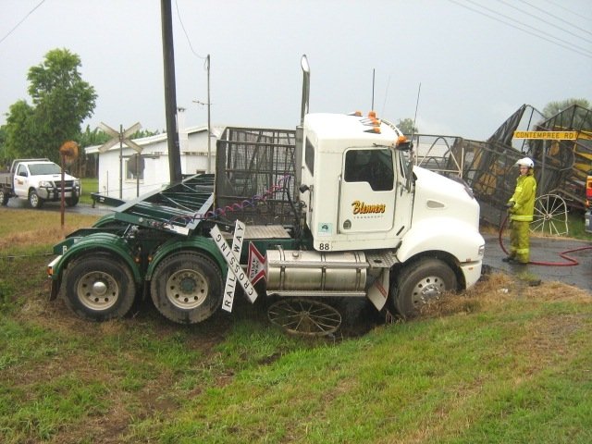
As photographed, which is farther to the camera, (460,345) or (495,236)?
(495,236)

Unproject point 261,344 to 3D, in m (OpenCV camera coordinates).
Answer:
(-0.42, 1.49, 7.18)

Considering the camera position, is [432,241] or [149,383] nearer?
[149,383]

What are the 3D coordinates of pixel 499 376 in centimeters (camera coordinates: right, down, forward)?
(178, 136, 516)

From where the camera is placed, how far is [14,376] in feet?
19.0

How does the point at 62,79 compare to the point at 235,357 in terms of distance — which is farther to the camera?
the point at 62,79

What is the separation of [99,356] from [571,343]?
4.94 metres

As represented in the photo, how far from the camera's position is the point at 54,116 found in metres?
38.1

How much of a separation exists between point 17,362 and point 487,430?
4.65 metres

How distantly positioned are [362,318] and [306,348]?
1.38m

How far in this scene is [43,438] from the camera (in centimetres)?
489

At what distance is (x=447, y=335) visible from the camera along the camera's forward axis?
650 cm

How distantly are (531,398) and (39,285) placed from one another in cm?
667

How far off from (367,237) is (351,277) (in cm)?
55

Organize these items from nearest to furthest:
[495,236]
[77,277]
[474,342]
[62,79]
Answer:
[474,342], [77,277], [495,236], [62,79]

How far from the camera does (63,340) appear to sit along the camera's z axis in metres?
6.77

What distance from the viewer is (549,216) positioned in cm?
1566

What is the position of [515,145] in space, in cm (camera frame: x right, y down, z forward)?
(616, -214, 1655)

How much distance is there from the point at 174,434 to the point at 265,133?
16.9 ft

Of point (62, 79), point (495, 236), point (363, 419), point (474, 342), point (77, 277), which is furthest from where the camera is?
point (62, 79)

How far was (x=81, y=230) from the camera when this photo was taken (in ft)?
26.2

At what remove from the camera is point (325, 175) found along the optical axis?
711 cm

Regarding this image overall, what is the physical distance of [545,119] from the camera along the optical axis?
659 inches
